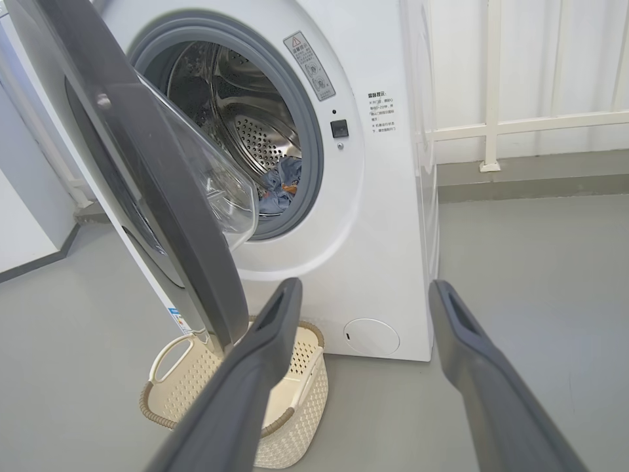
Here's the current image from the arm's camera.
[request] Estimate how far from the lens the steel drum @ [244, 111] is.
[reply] approximately 791 mm
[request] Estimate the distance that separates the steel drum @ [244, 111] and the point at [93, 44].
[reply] approximately 631 mm
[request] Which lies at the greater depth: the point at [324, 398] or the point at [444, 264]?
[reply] the point at [444, 264]
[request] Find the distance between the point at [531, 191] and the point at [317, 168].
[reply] approximately 912 mm
